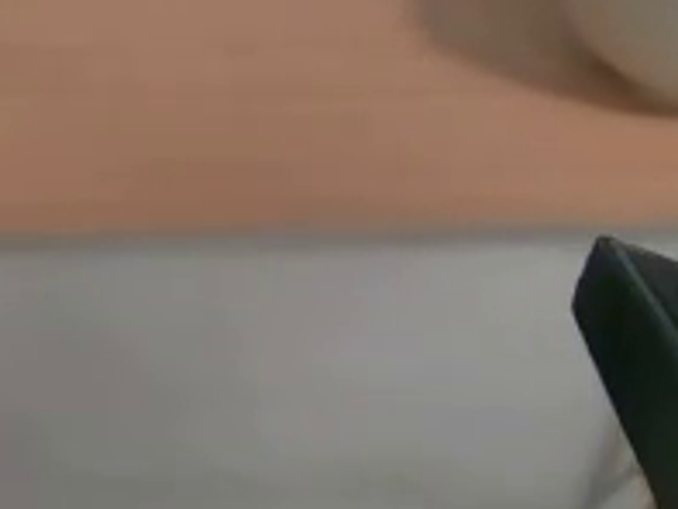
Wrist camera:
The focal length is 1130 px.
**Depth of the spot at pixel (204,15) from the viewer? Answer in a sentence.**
The depth of the spot at pixel (204,15) is 0.548 m.

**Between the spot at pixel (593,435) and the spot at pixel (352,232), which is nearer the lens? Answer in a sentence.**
Looking at the spot at pixel (352,232) and the spot at pixel (593,435), what sits nearer the lens is the spot at pixel (352,232).

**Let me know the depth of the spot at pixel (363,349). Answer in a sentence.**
Looking through the camera, the spot at pixel (363,349) is about 0.506 m away.

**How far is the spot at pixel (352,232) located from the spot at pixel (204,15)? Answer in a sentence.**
The spot at pixel (352,232) and the spot at pixel (204,15) are 0.154 m apart.

